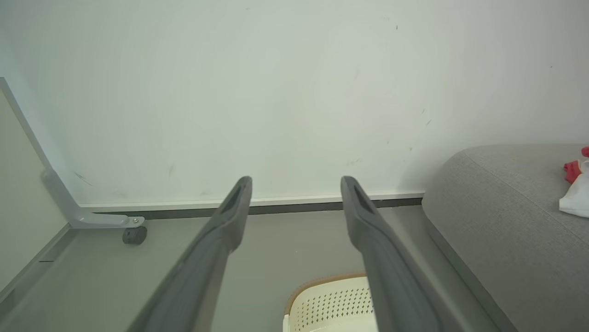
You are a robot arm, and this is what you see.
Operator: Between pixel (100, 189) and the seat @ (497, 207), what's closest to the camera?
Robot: seat @ (497, 207)
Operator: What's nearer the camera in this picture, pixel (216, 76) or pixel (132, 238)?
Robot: pixel (216, 76)
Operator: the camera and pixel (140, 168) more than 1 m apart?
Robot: No
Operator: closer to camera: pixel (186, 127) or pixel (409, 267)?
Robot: pixel (409, 267)
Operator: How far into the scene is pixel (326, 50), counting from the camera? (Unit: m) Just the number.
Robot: 0.532
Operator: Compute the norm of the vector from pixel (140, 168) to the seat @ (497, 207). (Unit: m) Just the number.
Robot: 0.918
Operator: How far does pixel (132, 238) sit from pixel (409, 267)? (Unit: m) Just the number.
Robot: 0.751
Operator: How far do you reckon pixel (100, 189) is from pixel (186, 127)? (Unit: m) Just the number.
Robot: 0.348
